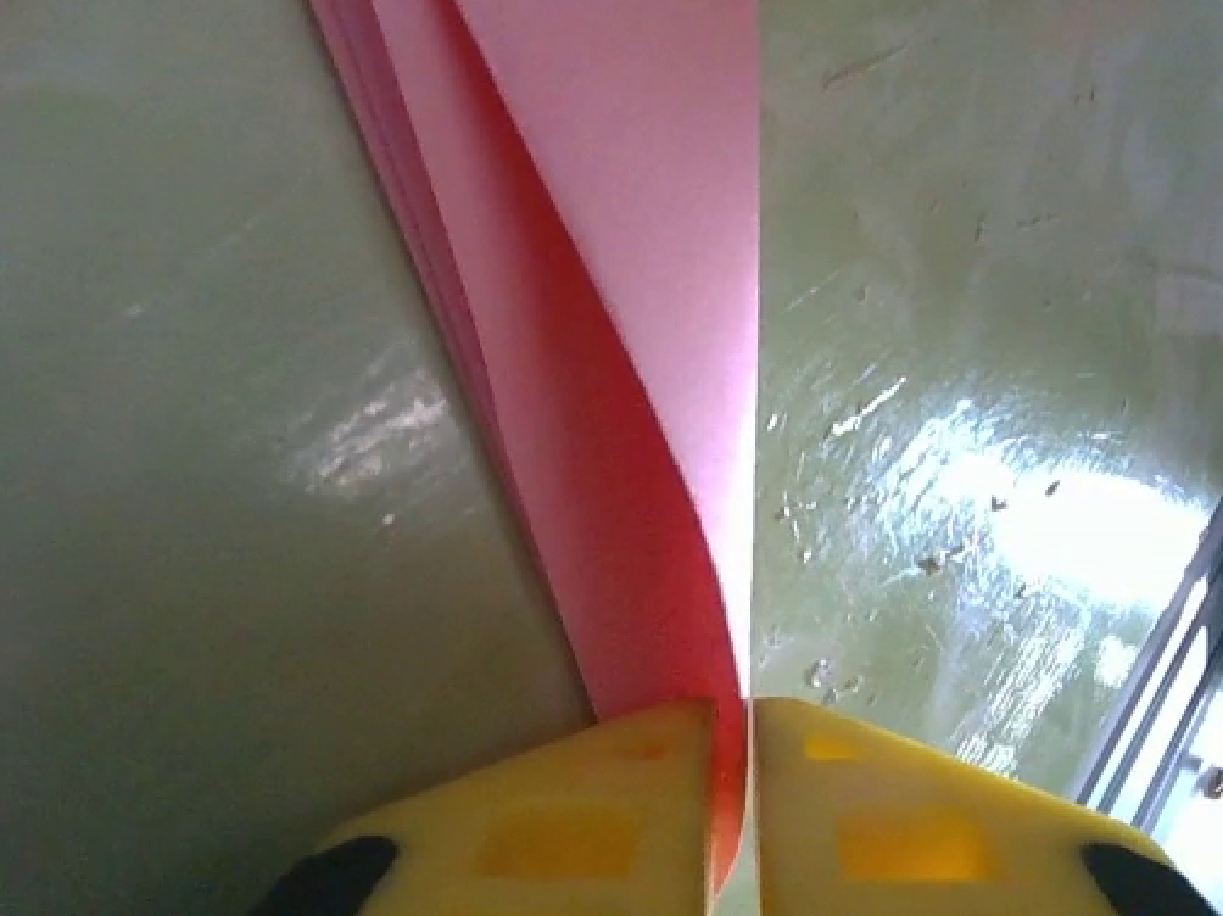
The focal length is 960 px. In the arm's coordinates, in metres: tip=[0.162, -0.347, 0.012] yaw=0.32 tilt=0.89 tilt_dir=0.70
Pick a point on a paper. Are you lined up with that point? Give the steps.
Paper: at (600, 169)
Going straight down, the gripper lands at: (718, 679)
Gap right in the image ≈ -0.015 m
Gap up in the image ≈ 0.050 m
Image right, in the arm's axes = (cos(yaw), sin(yaw)) = (cos(0.32), sin(0.32)) = (0.949, 0.315)
Image up, in the arm's axes = (-sin(yaw), cos(yaw)) = (-0.315, 0.949)
Move = gap right × image right + gap up × image up = -0.015 × (0.949, 0.315) + 0.050 × (-0.315, 0.949) = (-0.030, 0.043) m
New position = tip + move = (0.162, -0.347) + (-0.030, 0.043) = (0.132, -0.304) m
Distance to move = √((-0.030)² + 0.043²) = 0.052 m
Lined up (within 0.02 m)? 0.052 ≥ 0.02, so no
